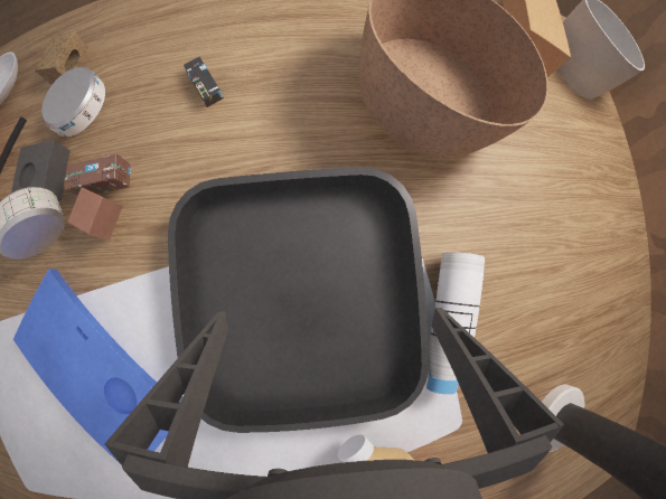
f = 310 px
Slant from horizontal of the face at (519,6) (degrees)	89
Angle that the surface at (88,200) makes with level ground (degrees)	0
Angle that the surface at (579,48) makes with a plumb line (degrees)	3
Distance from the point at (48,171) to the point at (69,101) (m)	0.084
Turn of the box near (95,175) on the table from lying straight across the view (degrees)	7
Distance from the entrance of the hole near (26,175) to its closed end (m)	0.006
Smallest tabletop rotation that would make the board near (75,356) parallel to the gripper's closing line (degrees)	40
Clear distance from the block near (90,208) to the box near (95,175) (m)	0.005
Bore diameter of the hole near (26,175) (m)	0.031
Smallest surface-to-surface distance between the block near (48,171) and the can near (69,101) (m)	0.017
